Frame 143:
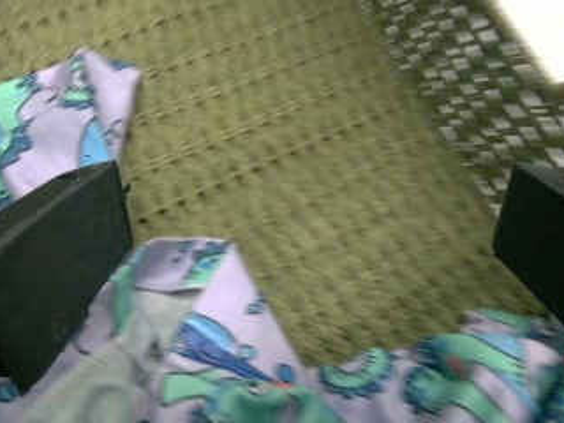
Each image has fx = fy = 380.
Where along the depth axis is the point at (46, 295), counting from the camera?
6.5 centimeters
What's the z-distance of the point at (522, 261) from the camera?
8.1 centimeters
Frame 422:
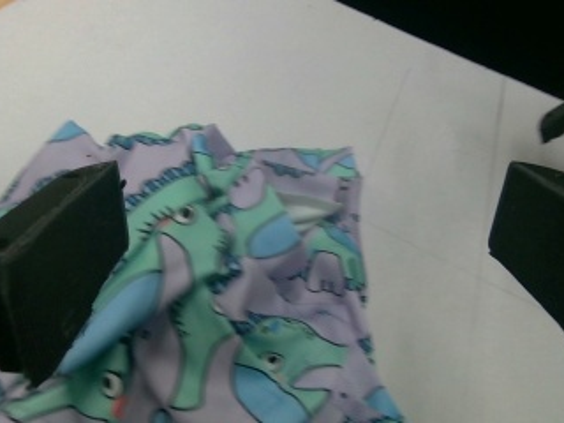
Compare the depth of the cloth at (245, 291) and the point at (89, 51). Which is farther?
The point at (89, 51)
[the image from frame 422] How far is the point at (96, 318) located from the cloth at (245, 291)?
4.7 centimeters
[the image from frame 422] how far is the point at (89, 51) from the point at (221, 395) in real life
27.4 centimeters
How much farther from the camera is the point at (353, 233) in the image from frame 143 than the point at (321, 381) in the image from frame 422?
5.6 centimeters
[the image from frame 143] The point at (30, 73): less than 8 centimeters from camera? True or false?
False
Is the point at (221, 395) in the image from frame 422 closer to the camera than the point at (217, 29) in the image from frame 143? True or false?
True
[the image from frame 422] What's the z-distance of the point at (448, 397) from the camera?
20.3 centimeters
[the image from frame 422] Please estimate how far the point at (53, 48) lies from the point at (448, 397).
35.1 centimeters
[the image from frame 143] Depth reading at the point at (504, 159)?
19.7 centimeters
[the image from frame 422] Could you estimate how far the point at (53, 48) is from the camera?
28.4 centimeters
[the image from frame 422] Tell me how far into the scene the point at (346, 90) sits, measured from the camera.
32.5 centimeters
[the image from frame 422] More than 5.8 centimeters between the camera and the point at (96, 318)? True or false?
True
